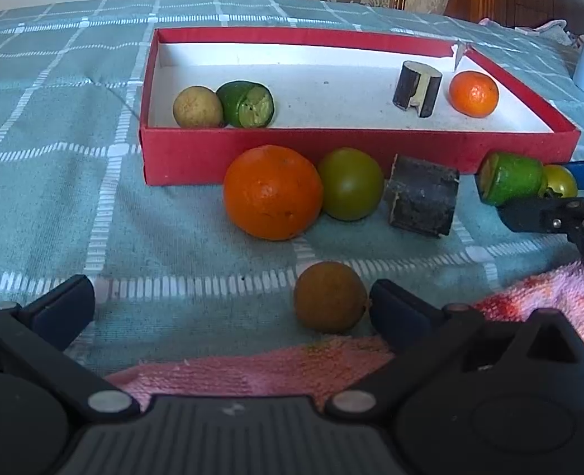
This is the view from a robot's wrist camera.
the surface at x=257, y=104 → the surface at x=321, y=344 length: 15.6 cm
the surface at x=546, y=103 ↔ the surface at x=23, y=452 distance: 38.3 cm
distance between the surface at x=362, y=391 and the surface at x=414, y=147: 17.6 cm
distance camera to the surface at x=546, y=103: 29.4 cm
the surface at x=362, y=391 range from camera: 7.0 cm
